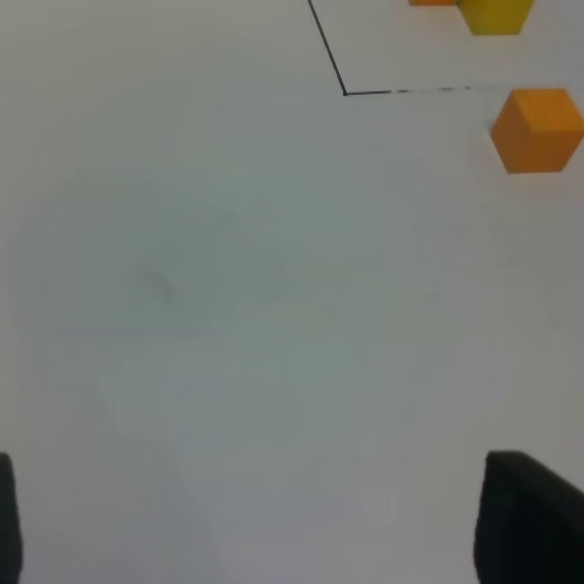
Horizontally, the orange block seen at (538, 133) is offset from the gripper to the right.
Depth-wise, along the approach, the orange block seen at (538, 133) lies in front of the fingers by 36.7 centimetres.
